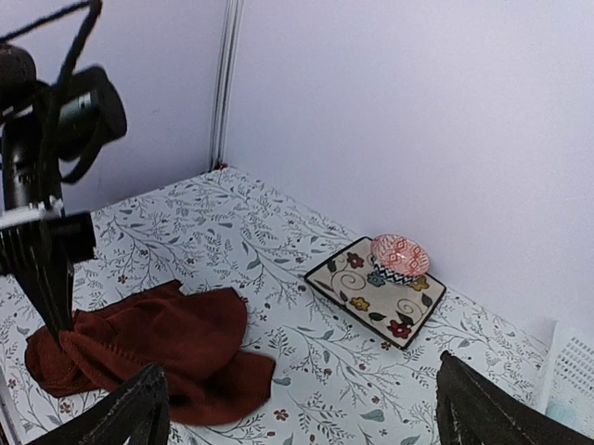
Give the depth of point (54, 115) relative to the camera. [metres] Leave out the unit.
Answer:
0.19
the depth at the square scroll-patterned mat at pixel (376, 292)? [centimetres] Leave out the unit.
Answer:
54
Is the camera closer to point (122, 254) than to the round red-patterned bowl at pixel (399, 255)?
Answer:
yes
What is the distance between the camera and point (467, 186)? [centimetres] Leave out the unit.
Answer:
52
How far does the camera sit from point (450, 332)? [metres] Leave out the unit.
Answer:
0.49
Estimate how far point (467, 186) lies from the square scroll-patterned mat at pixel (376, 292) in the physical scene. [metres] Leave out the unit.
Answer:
0.25
